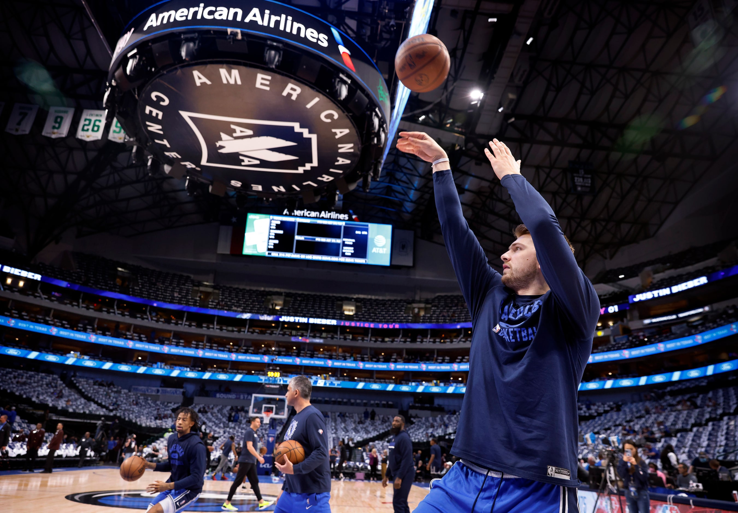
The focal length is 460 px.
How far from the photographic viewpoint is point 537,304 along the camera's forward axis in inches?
61.1

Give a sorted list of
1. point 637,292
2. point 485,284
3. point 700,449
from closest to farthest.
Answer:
point 485,284, point 700,449, point 637,292

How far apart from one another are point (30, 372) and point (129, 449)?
43.7 ft

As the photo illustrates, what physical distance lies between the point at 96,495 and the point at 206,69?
8.18 m

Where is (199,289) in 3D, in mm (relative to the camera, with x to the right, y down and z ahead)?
(-13757, 2687, 37094)

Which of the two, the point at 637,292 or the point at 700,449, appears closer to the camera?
the point at 700,449

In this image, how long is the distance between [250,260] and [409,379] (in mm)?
16136

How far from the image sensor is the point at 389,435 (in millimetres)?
28125

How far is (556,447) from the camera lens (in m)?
1.35

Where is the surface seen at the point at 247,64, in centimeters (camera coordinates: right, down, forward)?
(-174, -275, 656)

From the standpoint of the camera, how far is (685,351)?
81.0 ft

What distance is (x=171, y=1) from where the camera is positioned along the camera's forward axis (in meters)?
6.26

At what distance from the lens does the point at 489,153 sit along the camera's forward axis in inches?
69.0

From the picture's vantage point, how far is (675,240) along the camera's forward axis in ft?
81.3

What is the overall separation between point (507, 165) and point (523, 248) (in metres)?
0.32

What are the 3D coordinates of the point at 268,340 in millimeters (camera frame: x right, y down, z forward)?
(-7865, 6551, 35844)

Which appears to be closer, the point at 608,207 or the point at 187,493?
the point at 187,493

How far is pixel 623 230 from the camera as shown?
2659 cm

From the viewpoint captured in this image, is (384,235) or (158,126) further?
(384,235)

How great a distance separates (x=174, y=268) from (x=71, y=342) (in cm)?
902

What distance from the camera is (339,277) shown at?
3897cm

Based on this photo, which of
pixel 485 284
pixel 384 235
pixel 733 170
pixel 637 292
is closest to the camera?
pixel 485 284

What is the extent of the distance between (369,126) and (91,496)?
863 cm
